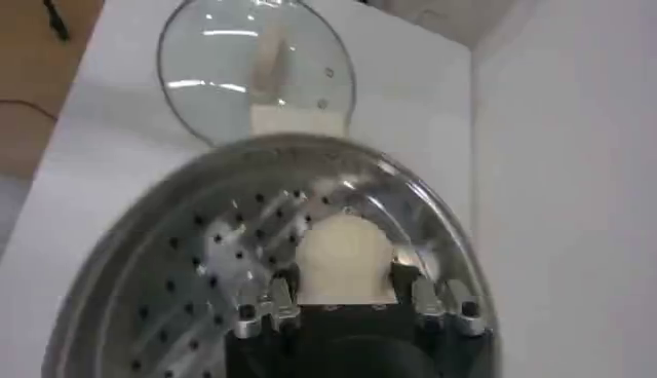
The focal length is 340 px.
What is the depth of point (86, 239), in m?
0.377
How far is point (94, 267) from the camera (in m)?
0.186
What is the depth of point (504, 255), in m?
0.488
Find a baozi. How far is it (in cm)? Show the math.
Location: (344, 259)
Opposite edges: (296, 258), (392, 258)
Apparent size = 392 − 296 = 96 px
Real size ≈ 6.0 cm
Distance from the camera = focal length × real size ÷ apparent size = 340 × 6.0 ÷ 96 = 21.2 cm
